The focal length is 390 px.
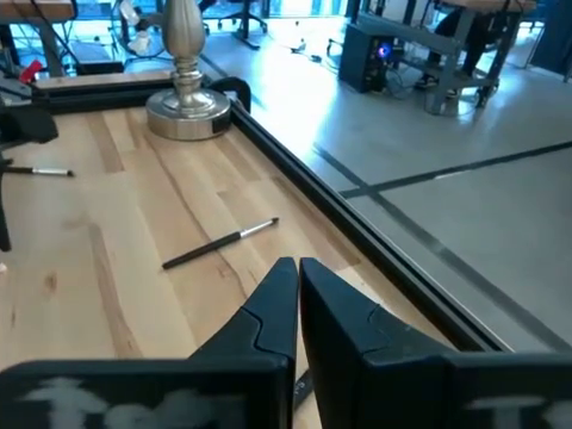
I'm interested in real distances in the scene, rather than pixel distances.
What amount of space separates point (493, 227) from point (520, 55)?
351.0 cm

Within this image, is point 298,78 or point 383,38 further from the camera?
point 298,78

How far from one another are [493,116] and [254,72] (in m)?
2.073

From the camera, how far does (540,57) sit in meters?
4.122

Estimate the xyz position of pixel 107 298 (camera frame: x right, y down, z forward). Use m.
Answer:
(-0.146, 0.069, 0.310)

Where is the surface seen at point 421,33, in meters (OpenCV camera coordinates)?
(1.065, -1.426, 3.089)

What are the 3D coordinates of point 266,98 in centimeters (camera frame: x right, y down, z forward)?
(-15.9, -92.0, 306.2)

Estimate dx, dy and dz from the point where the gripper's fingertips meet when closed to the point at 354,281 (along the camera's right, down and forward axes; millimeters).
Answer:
(57, 44, 248)

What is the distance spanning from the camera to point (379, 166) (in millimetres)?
2332

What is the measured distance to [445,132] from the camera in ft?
9.253

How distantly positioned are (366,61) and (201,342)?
335.5 centimetres

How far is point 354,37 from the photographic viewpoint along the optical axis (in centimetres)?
331.8

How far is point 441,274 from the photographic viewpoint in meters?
1.623

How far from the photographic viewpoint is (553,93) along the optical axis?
12.543 ft

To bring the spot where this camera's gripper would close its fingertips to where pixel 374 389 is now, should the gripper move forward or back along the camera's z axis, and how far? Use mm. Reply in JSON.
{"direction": "back", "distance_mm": 53}

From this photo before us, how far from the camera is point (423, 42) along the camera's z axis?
3085 mm

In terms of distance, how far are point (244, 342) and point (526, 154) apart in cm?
309.1

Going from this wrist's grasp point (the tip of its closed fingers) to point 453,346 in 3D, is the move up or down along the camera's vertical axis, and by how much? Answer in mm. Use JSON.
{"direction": "down", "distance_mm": 86}

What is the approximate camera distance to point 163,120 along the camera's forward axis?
1.775ft

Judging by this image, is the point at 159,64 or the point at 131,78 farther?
the point at 159,64

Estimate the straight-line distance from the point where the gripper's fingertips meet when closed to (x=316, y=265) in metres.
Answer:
0.010

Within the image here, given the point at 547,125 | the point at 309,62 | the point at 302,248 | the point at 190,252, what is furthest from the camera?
the point at 309,62

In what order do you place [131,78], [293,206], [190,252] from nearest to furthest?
[190,252]
[293,206]
[131,78]

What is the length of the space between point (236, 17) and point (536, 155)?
3.574 meters

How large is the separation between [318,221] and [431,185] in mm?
1946

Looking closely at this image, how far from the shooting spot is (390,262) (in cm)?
36.4

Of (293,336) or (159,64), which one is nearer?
(293,336)
